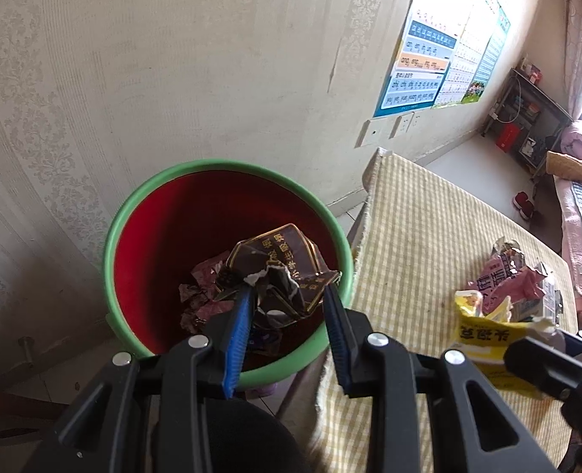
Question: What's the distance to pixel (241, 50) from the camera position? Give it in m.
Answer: It's 0.277 meters away.

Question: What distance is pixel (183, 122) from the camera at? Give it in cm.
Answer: I'd say 31.3 centimeters.

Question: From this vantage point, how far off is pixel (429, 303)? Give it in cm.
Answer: 25.7 centimeters or so.

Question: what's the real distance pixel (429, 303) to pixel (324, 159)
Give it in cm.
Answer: It comes to 44.5 centimeters.

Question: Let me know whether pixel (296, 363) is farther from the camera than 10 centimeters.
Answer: yes

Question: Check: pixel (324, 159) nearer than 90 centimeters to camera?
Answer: yes

